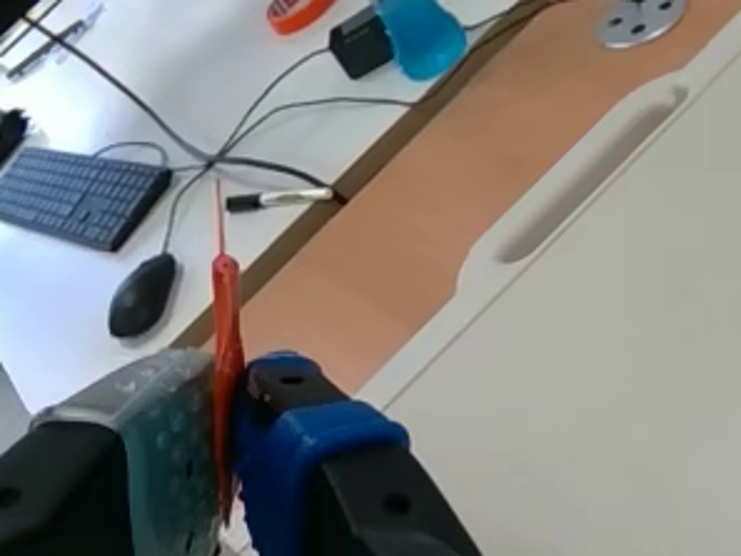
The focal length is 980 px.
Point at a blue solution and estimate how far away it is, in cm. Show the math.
Location: (427, 36)
Edge pixels: (394, 51), (440, 8)
Span in the image = sqrt((440 - 394)^2 + (51 - 8)^2) = 63 px
Real span: about 5.6 cm
Depth = focal length * real span / span in the image = 980 * 5.6 / 63 = 87.1 cm
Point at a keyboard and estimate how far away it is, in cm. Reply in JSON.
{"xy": [78, 198], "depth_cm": 117.0}
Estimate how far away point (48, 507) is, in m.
0.09
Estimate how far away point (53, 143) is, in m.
1.36
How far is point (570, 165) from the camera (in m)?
0.41
